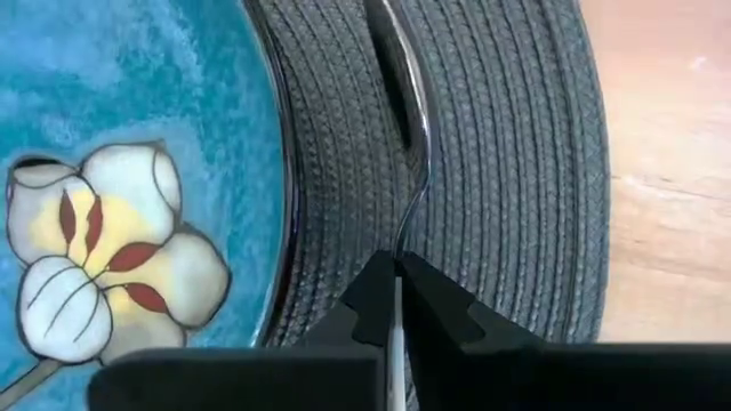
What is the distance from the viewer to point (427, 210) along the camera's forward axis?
0.358 ft

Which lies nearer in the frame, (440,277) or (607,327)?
(440,277)

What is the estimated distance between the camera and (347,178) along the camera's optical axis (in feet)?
0.368

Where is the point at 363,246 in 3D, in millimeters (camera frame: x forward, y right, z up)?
(112, 1, -12)

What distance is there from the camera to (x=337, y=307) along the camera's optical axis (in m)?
0.070

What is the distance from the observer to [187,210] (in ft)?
0.384

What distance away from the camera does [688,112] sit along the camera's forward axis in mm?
101

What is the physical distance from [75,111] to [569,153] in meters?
0.153

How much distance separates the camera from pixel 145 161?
11.8 centimetres

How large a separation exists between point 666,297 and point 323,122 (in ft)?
0.362

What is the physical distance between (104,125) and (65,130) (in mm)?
14

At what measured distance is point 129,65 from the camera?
116 millimetres

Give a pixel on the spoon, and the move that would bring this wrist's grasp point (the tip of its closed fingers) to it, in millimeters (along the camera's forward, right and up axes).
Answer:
(400,103), offset (0, 1, 49)

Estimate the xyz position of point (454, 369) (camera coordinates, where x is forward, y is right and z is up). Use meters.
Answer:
(0.062, 0.016, -0.027)

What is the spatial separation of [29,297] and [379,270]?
0.389 feet

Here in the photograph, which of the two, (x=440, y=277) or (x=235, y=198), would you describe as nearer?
(x=440, y=277)

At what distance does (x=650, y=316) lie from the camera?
0.105 m
